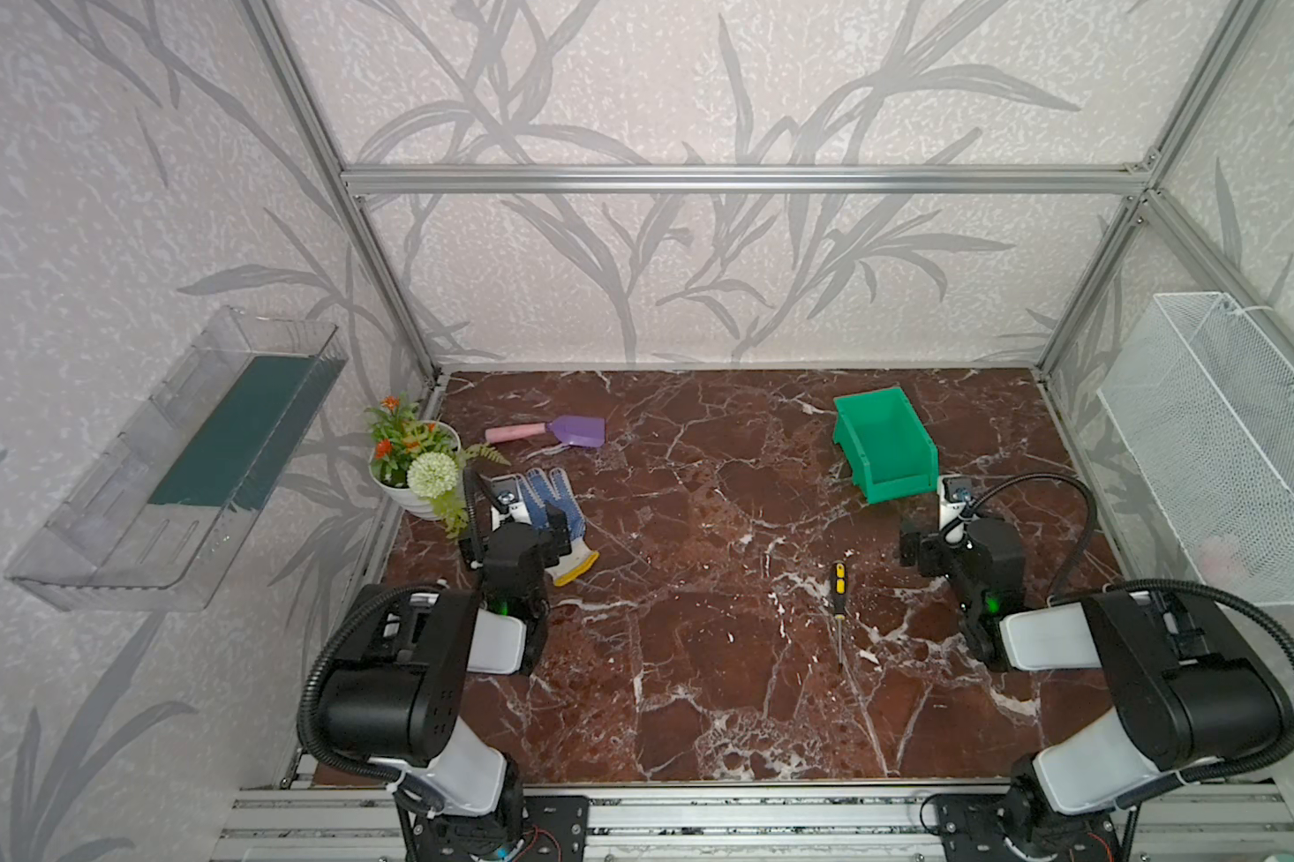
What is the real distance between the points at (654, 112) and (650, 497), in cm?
57.4
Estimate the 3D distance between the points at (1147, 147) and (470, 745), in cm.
115.6
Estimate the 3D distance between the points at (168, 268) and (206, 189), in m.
0.118
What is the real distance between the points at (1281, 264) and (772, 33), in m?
0.683
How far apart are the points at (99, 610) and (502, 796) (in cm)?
42.3
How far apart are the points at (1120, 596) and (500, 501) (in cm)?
64.7
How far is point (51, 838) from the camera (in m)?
0.564
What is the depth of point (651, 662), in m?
0.880
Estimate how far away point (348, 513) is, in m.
1.021
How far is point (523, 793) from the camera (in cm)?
69.5
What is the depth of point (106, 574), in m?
0.614
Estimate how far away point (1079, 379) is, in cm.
119.7
